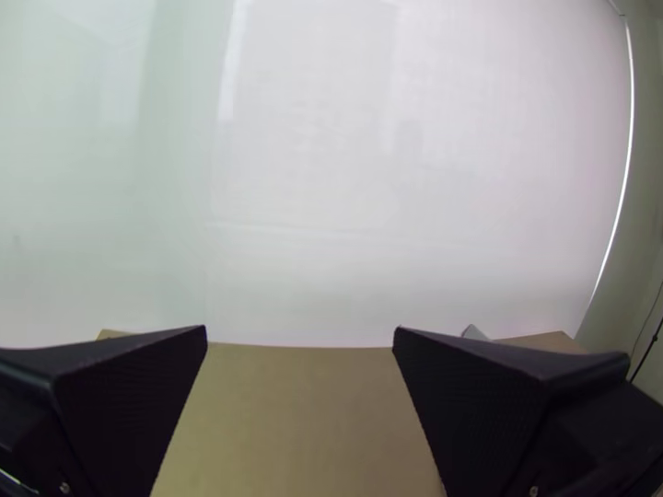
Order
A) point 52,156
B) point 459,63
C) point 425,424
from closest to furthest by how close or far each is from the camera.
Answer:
1. point 425,424
2. point 52,156
3. point 459,63

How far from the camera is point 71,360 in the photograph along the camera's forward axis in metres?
0.04

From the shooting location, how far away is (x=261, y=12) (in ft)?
1.23

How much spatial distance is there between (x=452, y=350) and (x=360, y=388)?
46.3cm

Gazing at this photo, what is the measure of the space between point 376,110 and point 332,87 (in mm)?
79

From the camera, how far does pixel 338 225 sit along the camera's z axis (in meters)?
0.53

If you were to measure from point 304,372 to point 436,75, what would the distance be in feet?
1.84

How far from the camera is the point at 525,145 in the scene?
1.897 feet

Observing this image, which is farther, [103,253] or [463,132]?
[463,132]

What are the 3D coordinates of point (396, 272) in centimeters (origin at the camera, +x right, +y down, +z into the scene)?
(12.1, 4.5, 58.7)

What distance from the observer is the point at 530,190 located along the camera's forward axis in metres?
0.62

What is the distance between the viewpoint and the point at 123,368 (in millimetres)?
53

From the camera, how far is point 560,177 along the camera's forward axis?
63.9cm

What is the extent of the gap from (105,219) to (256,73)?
32.8cm

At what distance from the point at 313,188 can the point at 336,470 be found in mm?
409

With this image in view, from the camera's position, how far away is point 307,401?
441 millimetres

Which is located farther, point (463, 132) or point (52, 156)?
point (463, 132)

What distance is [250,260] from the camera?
50.3cm

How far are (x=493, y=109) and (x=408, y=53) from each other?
0.690 feet

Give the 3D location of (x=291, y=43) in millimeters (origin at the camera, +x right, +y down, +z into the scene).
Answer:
(-53, -310, 406)

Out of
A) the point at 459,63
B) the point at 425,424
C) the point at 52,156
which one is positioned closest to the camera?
the point at 425,424

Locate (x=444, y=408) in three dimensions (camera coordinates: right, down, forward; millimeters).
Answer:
(31, 42, 74)

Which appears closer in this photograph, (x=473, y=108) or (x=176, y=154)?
(x=176, y=154)
